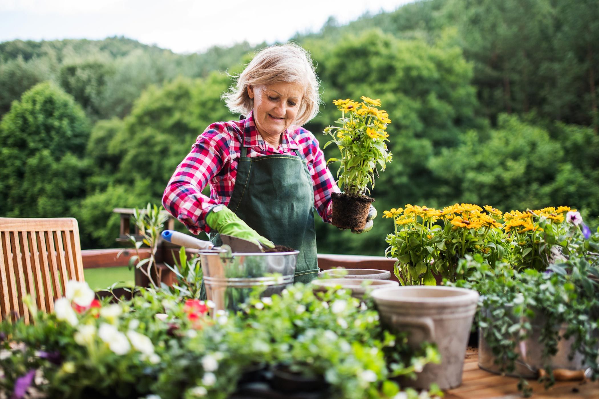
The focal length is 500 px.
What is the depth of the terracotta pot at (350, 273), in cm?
121.3
